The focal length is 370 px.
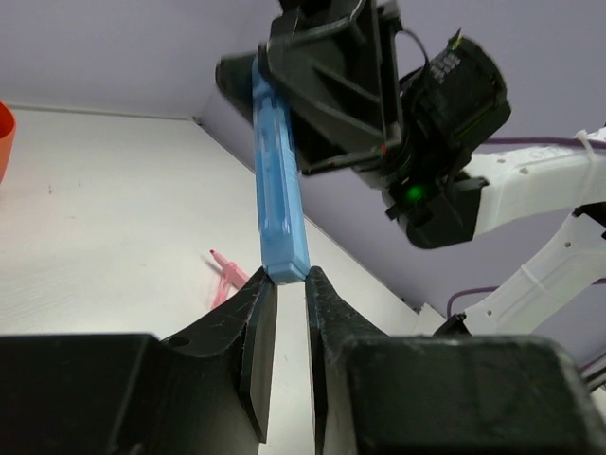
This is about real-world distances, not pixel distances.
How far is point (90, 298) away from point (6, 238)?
109 mm

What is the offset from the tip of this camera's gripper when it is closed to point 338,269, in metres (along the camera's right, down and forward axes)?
(0.071, 0.057, 0.587)

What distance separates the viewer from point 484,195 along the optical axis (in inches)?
12.01

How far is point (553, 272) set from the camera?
41.5cm

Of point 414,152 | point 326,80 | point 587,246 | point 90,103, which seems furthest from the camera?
point 90,103

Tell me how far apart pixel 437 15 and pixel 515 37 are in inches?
5.49

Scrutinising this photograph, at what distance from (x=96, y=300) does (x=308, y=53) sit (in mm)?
355

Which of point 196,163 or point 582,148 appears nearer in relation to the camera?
point 582,148

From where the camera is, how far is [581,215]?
400 millimetres

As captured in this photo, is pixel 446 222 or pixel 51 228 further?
pixel 51 228

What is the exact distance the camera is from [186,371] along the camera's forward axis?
4.5 centimetres

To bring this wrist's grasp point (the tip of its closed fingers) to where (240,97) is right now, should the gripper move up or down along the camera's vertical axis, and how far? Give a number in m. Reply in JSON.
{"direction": "up", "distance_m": 0.069}

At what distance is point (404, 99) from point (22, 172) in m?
0.481

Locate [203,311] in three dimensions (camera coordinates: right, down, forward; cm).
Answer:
(-12.8, 9.8, 46.0)

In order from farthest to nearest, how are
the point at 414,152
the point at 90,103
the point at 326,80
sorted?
the point at 90,103
the point at 414,152
the point at 326,80

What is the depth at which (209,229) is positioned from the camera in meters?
0.600

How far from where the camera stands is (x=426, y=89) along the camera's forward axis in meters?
0.260

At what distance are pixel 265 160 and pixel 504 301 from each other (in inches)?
16.73

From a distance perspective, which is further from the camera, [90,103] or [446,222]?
[90,103]

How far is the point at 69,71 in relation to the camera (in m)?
0.617

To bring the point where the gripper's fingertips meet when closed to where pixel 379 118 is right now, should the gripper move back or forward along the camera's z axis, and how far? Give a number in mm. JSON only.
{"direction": "forward", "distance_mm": 32}

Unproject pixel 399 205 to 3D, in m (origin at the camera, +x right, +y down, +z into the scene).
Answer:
(0.076, -0.023, 0.303)

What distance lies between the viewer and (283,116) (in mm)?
142

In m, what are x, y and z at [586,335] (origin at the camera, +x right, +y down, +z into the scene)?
(0.529, 0.192, 0.690)

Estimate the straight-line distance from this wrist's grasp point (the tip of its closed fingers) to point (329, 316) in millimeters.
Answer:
60

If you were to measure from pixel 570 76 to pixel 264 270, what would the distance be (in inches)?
27.85

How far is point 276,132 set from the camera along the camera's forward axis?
136 millimetres
